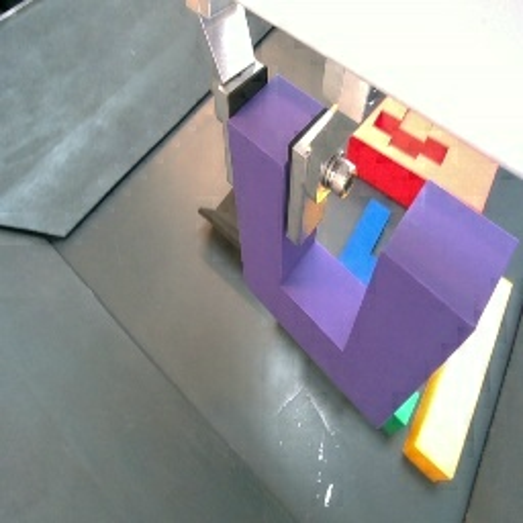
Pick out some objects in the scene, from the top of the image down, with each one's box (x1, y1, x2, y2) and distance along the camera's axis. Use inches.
- red wooden block: [347, 98, 496, 212]; 17.6 in
- blue block: [339, 200, 390, 284]; 16.0 in
- yellow block: [405, 278, 513, 482]; 12.3 in
- green block: [382, 392, 421, 435]; 12.5 in

